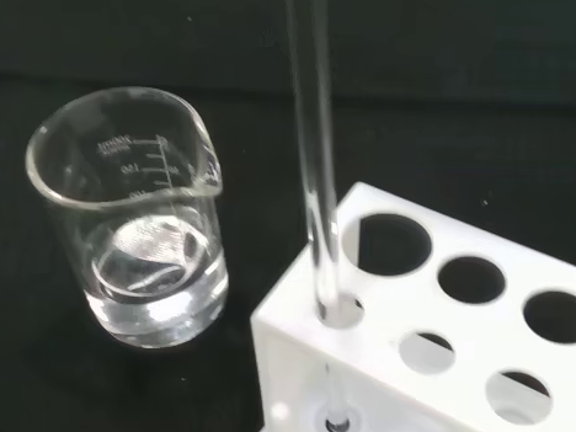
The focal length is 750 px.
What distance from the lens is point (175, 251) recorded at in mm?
306

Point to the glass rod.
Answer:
(314, 156)

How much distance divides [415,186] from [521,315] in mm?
165

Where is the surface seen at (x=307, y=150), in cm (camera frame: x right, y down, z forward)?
(0.5, -1.7, 19.7)

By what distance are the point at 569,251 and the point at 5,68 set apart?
35.1 centimetres

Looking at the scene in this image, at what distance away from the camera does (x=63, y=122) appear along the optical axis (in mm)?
296

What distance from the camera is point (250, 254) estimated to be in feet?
1.21

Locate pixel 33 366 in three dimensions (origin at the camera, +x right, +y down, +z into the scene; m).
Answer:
(-0.114, 0.067, 0.332)

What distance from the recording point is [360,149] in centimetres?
41.5

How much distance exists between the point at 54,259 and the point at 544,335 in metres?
0.23

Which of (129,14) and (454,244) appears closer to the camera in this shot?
(454,244)

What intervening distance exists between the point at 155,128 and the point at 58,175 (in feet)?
0.15

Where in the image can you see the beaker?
(138, 222)

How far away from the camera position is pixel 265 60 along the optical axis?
18.58 inches

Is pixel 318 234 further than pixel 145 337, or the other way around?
pixel 145 337

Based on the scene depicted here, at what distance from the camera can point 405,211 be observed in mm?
268

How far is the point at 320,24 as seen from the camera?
7.09 inches

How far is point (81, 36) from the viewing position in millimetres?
499

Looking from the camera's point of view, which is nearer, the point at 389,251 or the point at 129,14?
the point at 389,251
